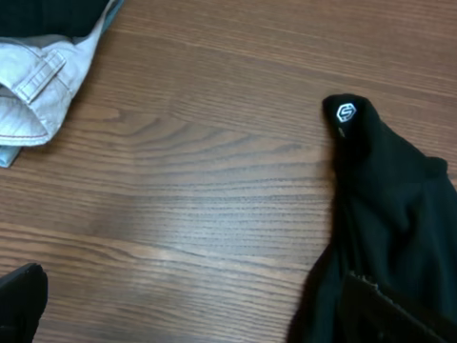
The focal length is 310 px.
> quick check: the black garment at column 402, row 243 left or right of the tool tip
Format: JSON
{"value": "right"}
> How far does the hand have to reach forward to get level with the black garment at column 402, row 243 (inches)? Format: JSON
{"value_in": 5.3}
